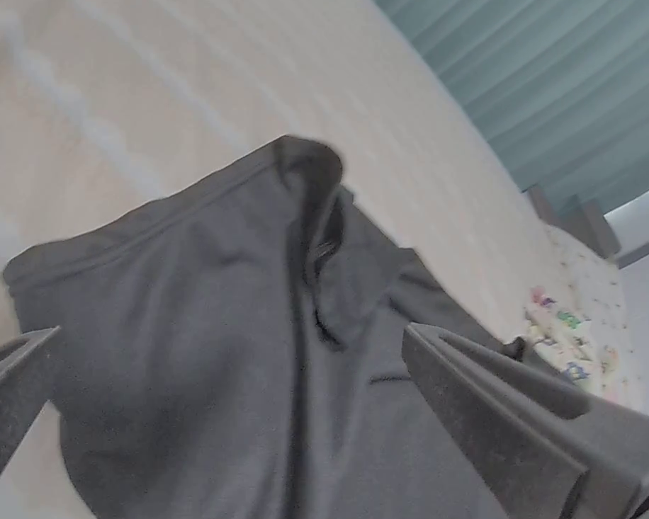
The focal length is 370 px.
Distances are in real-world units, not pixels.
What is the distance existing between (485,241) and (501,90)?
1108 mm

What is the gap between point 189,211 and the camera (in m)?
0.180

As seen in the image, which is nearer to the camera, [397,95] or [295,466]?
[295,466]

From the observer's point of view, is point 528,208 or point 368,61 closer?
point 368,61

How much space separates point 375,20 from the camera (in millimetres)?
799

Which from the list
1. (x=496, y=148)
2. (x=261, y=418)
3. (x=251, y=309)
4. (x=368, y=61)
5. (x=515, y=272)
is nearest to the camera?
(x=261, y=418)

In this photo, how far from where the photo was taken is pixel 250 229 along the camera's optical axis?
0.211 m

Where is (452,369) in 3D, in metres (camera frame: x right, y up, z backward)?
(0.029, -0.025, -0.085)

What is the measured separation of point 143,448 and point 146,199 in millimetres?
114

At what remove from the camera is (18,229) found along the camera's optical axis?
0.116 meters

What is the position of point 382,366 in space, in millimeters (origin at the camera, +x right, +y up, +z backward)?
(40, -72, -257)

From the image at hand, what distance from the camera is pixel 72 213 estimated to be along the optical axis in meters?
0.136

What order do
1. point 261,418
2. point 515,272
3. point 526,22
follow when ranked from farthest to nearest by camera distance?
point 526,22, point 515,272, point 261,418

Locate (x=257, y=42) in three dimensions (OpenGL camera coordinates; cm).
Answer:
(-5.8, 20.8, -31.0)

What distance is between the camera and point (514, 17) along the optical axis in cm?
116.4

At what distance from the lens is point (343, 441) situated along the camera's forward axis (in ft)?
0.616

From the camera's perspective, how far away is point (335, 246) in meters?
0.246

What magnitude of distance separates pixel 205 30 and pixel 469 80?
143.0 cm

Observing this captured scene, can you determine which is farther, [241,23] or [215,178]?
[241,23]

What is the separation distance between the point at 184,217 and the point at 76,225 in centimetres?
5.5

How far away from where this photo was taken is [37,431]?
10.6 centimetres

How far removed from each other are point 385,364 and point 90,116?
0.240m

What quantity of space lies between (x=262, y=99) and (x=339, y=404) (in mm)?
227
